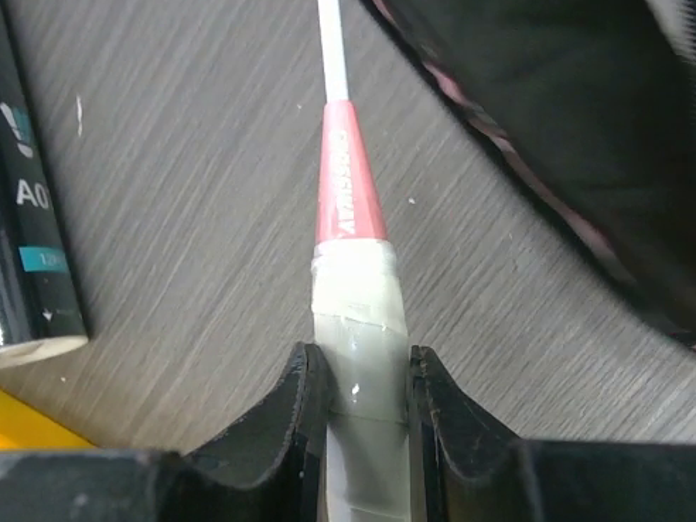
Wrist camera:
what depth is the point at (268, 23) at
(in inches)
11.7 in
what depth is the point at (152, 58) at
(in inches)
12.8 in
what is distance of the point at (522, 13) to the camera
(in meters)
0.248 m
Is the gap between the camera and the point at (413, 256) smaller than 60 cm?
yes
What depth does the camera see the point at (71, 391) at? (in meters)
0.340 m
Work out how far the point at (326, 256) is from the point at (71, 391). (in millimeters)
272 mm
